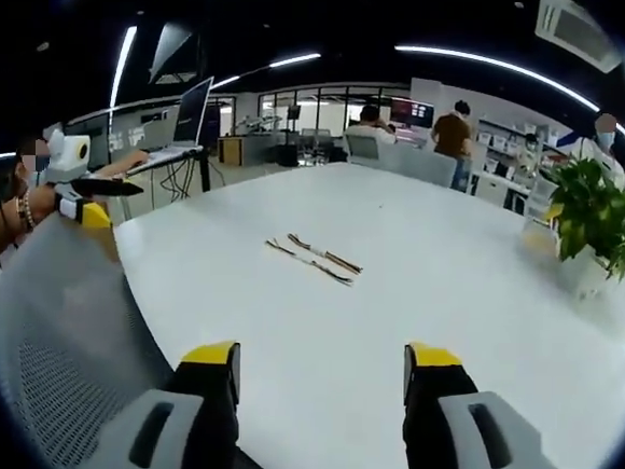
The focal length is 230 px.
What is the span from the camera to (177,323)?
22.5cm

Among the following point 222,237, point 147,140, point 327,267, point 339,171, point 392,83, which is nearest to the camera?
point 327,267

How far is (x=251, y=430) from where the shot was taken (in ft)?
0.43

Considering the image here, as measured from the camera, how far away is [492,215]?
2.195 feet

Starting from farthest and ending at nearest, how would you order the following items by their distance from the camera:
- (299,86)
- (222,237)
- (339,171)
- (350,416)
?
(299,86)
(339,171)
(222,237)
(350,416)

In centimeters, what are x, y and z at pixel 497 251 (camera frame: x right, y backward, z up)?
(44.5, -41.5, -3.4)

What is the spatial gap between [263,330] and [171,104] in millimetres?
6678

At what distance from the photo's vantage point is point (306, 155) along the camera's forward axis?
16.473 ft

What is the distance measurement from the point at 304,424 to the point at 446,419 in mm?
150

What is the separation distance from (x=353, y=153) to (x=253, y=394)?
2542mm

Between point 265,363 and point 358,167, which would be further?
point 358,167

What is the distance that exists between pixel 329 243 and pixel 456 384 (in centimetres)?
35.9

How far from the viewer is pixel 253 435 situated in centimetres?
12.7

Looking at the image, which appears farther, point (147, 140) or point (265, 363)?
point (147, 140)

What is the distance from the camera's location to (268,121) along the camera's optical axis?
16.803ft

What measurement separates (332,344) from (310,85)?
21.316ft

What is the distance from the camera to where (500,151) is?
3.50 meters

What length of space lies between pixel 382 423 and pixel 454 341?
0.14m

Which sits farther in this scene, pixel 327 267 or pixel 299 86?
pixel 299 86

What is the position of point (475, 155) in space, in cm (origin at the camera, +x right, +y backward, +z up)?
(195.9, -211.9, 98.9)

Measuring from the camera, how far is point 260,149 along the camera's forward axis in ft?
15.41

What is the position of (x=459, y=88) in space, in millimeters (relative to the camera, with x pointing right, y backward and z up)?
(3400, -3696, 3502)

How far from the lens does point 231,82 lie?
192.37 inches
